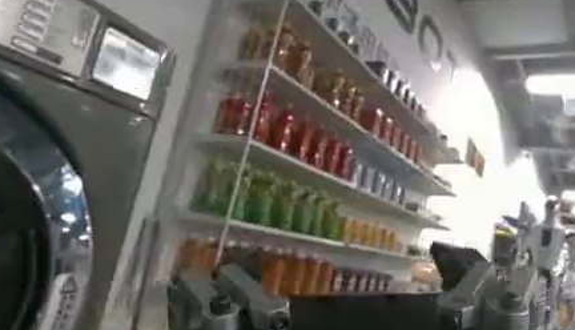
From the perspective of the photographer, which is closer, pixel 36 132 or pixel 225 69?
pixel 36 132

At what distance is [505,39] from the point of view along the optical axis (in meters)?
5.503

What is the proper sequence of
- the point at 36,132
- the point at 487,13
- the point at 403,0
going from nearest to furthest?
the point at 36,132, the point at 403,0, the point at 487,13

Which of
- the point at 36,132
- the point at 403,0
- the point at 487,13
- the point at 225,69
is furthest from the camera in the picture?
the point at 487,13

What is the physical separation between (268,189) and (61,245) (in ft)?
4.781

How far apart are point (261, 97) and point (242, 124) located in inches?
6.24

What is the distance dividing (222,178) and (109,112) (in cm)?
126.8

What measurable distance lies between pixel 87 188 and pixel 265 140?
136.8 cm

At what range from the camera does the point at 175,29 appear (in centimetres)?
196.3

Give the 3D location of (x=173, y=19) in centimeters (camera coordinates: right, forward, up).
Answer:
(-49.1, 195.1, 63.4)

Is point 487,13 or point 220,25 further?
point 487,13

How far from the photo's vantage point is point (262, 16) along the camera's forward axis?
6.960 feet

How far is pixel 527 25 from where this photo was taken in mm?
5069

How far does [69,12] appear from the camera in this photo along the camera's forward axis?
672 mm

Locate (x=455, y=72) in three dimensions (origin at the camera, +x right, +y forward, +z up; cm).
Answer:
(196.0, 493.4, 107.5)

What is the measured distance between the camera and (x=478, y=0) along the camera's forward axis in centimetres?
480.9

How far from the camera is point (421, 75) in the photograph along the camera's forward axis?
4148 mm

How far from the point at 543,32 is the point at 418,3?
7.662 ft

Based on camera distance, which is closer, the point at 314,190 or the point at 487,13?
the point at 314,190

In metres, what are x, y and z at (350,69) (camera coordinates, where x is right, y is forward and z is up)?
(0.373, 2.551, 0.557)

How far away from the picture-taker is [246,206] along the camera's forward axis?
2.063 metres

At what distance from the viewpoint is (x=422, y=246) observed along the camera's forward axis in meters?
4.205

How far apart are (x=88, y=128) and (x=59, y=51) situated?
122mm
